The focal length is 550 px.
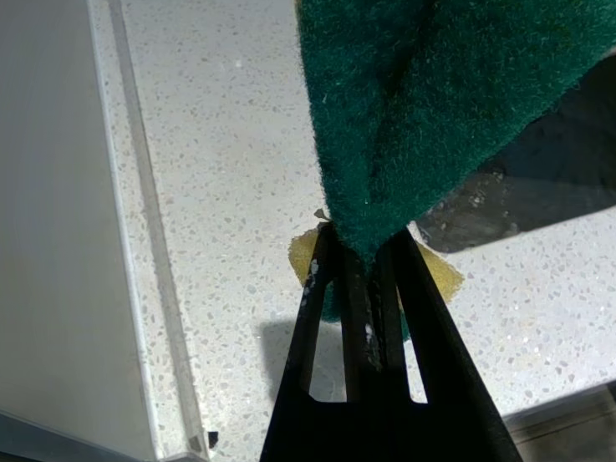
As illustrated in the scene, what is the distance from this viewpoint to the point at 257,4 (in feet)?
1.448

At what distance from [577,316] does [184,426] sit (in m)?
0.229

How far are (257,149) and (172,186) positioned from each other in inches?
2.42

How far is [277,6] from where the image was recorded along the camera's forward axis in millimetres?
440

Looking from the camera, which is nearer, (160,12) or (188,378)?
(188,378)

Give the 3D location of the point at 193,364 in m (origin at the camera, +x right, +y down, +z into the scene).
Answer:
(-0.065, 0.076, 0.304)

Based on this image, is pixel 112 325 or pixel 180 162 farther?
pixel 180 162

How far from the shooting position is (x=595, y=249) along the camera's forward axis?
331mm

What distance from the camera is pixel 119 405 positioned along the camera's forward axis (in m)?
0.238

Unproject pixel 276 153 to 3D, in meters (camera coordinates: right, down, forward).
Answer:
(-0.021, -0.051, 0.367)

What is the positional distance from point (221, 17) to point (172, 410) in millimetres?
304

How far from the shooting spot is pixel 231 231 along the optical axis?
342mm

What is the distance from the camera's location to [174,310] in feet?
1.025

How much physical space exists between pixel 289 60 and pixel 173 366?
0.239 meters

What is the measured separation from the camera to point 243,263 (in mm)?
332

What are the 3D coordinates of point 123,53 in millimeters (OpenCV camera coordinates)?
(-138, -132, 412)

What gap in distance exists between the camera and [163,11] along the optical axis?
438mm

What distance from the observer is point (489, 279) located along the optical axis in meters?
0.324

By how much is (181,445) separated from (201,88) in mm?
246

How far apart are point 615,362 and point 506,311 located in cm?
6.5

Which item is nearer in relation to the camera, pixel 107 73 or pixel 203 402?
pixel 203 402
